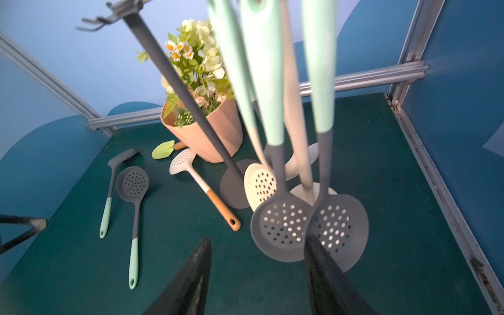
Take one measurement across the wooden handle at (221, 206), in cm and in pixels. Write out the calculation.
Physical size: about 12.6 cm
Edge pixels: (208, 189), (239, 229)
Size in the image = sqrt((239 - 208)^2 + (229 - 189)^2) = 51 px
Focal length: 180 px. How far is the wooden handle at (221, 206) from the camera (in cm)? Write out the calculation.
Depth = focal length * physical size / size in the image = 180 * 12.6 / 51 = 44.5 cm
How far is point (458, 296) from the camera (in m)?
0.270
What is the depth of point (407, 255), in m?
0.313
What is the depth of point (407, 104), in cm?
48.4
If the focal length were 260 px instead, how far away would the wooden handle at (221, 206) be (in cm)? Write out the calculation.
Depth = focal length * physical size / size in the image = 260 * 12.6 / 51 = 64.2 cm
